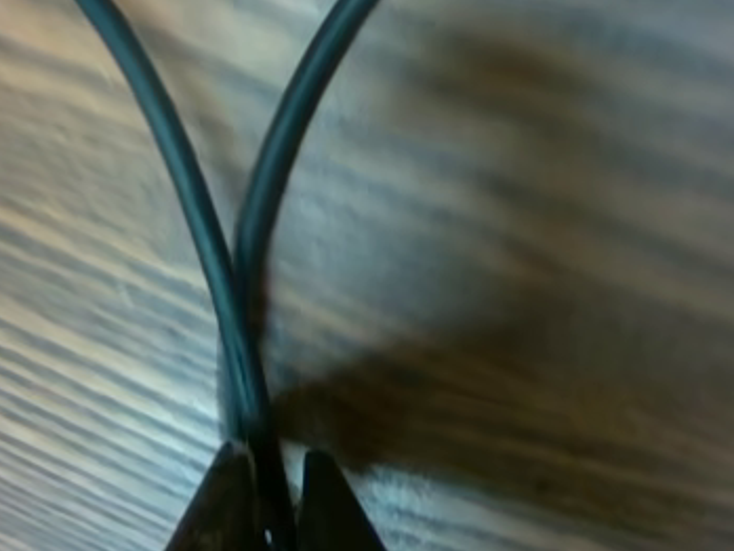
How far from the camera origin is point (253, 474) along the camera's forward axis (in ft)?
0.295

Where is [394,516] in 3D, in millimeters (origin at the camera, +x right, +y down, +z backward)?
(4, 37, -110)

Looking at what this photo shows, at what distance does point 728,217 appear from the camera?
9.1 centimetres

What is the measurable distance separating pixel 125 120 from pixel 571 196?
0.065 meters

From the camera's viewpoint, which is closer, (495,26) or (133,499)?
(495,26)

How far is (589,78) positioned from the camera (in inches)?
3.51

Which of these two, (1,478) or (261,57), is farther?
(1,478)

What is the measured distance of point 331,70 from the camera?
0.304ft

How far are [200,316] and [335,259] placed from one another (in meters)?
0.024

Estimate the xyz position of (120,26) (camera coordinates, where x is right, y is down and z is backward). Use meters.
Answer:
(-0.036, -0.036, -0.094)

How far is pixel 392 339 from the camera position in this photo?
10.2 cm

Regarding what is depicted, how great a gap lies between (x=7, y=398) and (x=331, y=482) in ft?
0.224

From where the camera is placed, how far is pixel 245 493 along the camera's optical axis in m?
0.083

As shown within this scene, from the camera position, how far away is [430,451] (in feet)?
0.348

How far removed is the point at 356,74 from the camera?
0.304 feet

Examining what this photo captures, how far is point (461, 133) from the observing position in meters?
0.093

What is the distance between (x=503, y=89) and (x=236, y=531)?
0.209 feet

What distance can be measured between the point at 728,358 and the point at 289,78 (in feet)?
0.230

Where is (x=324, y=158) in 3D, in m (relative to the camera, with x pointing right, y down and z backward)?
(-0.006, -0.017, -0.096)

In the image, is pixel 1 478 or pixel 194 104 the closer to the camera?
pixel 194 104

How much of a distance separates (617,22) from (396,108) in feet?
0.096
